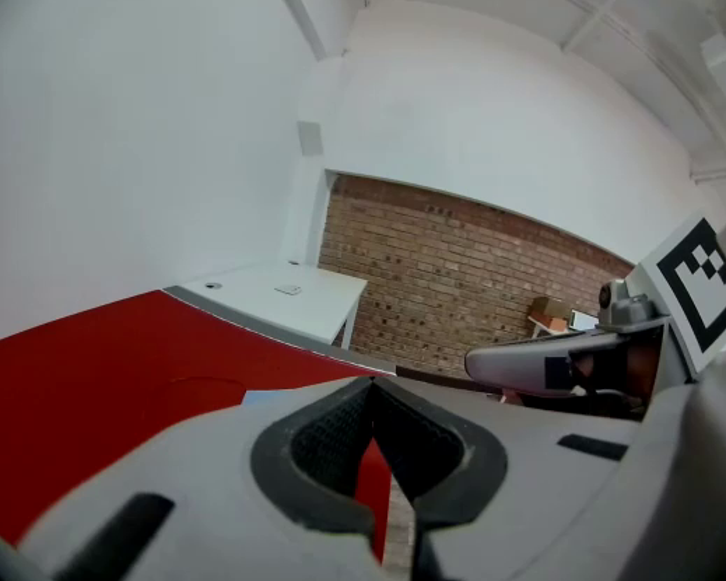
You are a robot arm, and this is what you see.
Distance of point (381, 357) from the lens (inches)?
It's 68 inches away.

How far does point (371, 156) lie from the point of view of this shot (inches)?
The camera is 48 inches from point (371, 156).

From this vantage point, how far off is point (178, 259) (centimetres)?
Point (178, 259) sits about 61 centimetres away.

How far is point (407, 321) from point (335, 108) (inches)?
Around 64 inches.

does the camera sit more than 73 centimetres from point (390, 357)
Yes

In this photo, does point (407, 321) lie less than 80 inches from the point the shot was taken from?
Yes

